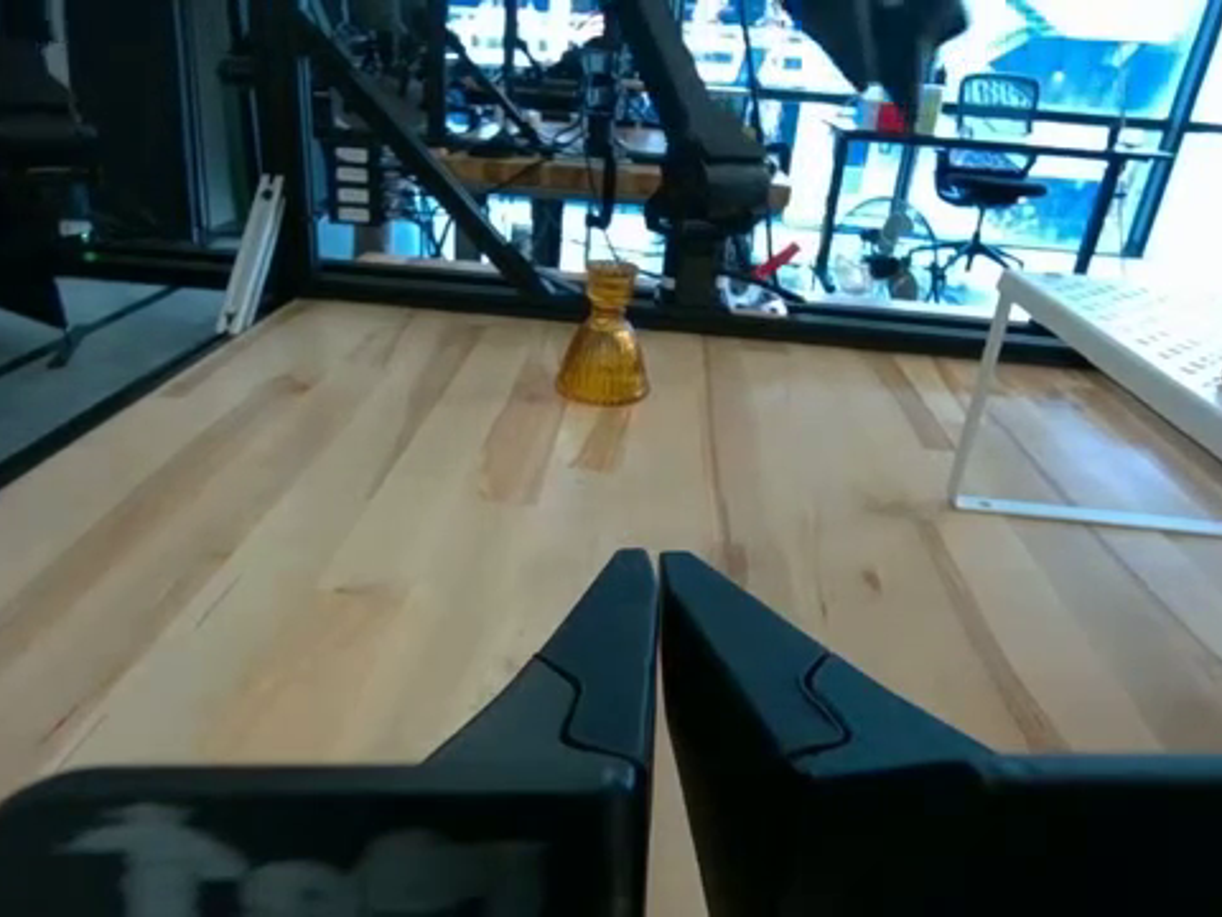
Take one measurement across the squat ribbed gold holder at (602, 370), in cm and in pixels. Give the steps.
Actual size ≈ 9.7 cm
Opposite edges: (602, 263), (602, 403)
Size in the image = 403 − 263 = 140 px
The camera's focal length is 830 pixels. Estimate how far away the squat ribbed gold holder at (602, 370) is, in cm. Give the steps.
Distance from the camera = focal length × actual size / size in the image = 830 × 9.7 / 140 = 57.5 cm
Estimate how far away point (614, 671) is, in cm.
7.2
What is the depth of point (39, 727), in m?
0.29
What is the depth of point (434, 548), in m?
0.41
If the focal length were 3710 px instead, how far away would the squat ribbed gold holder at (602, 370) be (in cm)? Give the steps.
Distance from the camera = focal length × actual size / size in the image = 3710 × 9.7 / 140 = 257.1 cm
